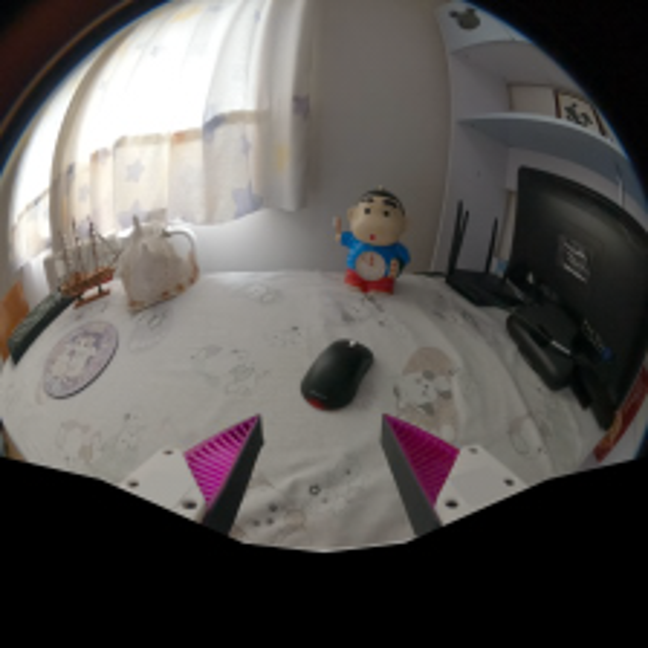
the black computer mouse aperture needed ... 0.063 m
